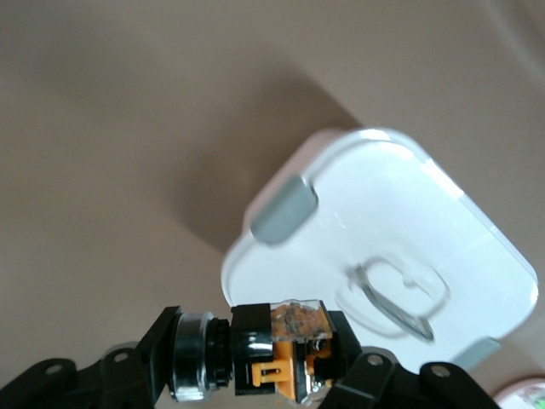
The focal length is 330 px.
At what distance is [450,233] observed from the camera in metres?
0.317

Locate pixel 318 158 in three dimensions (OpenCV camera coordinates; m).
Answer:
(0.036, -0.041, 0.278)

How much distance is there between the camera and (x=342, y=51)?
381 millimetres

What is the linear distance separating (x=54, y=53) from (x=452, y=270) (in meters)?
0.481

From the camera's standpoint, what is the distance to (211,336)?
0.447 ft

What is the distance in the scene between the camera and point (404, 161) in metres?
0.276

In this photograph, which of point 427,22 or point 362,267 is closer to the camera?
point 362,267

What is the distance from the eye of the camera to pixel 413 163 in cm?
27.8

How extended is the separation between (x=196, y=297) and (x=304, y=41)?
1.268ft

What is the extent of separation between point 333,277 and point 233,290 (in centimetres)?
9.8

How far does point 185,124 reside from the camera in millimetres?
398

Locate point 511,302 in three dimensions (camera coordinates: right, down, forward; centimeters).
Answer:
(26.3, 10.4, 36.4)

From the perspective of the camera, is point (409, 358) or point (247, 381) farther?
point (409, 358)

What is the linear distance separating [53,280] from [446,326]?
1.720ft

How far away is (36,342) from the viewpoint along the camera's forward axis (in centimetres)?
51.4

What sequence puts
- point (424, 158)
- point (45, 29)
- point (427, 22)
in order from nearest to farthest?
point (424, 158), point (45, 29), point (427, 22)

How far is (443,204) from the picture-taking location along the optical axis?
0.301m

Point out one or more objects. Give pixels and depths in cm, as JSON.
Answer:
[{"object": "orange switch", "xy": [285, 358], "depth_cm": 12.5}]
